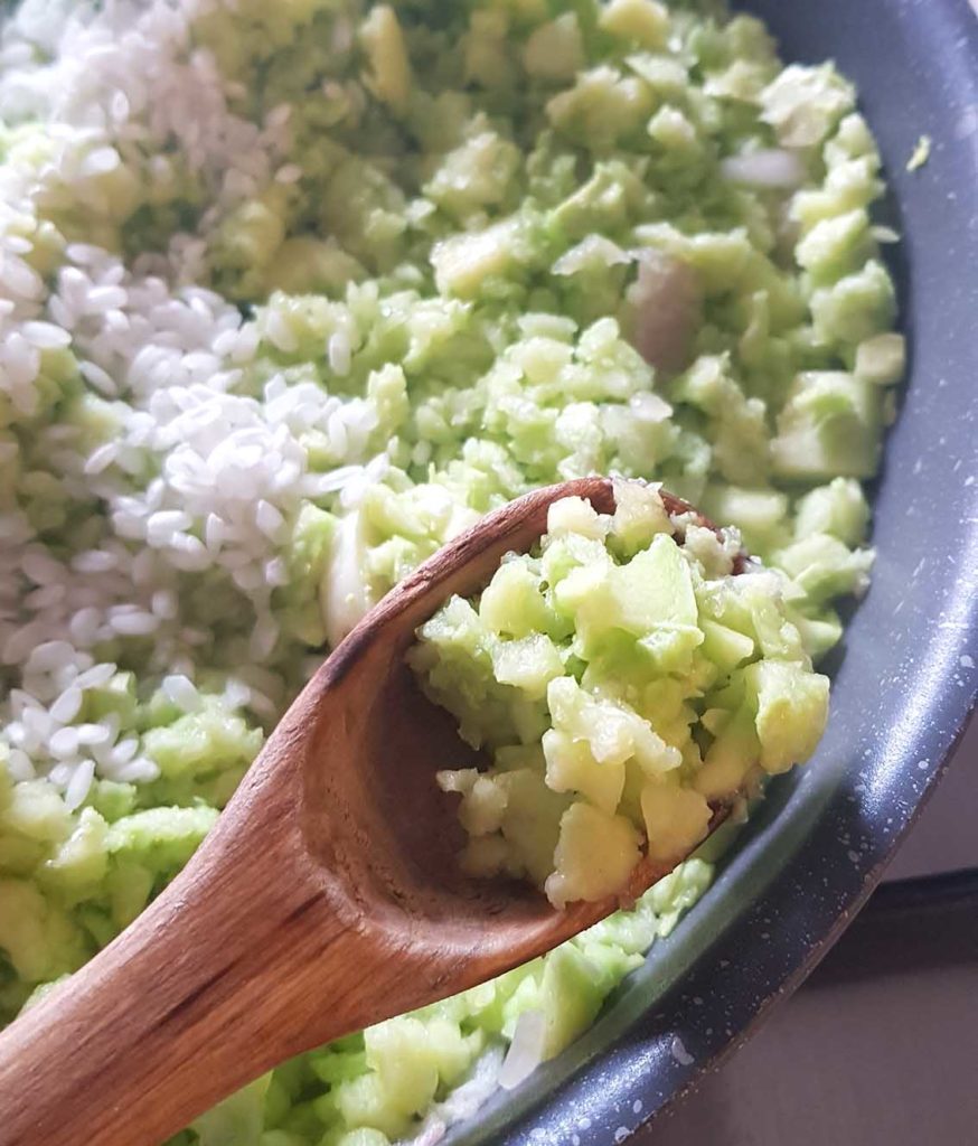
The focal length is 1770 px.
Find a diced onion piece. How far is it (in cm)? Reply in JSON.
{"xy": [665, 311], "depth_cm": 24.8}
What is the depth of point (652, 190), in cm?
25.8
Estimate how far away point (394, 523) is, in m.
0.23
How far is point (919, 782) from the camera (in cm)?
20.3
